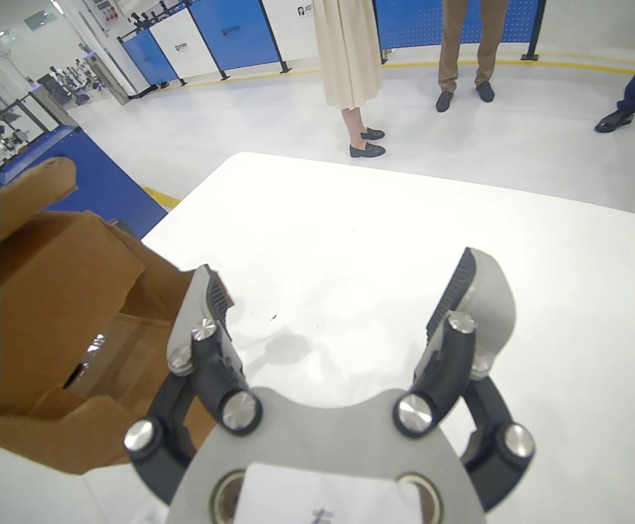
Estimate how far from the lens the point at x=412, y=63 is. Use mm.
The depth is 2401 mm.

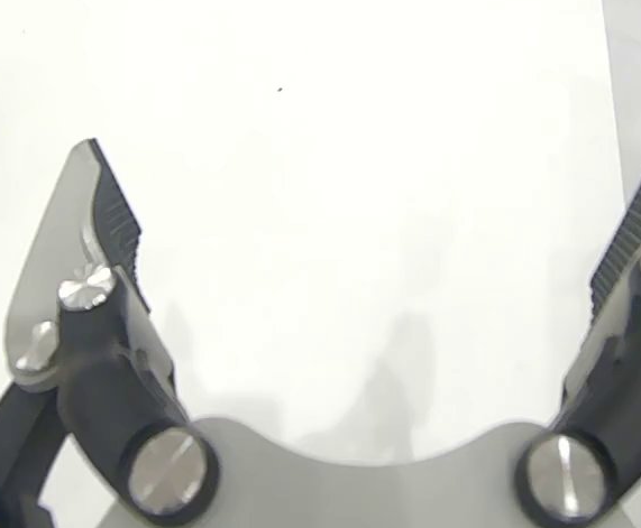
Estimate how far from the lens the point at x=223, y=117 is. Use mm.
The depth is 326 mm.

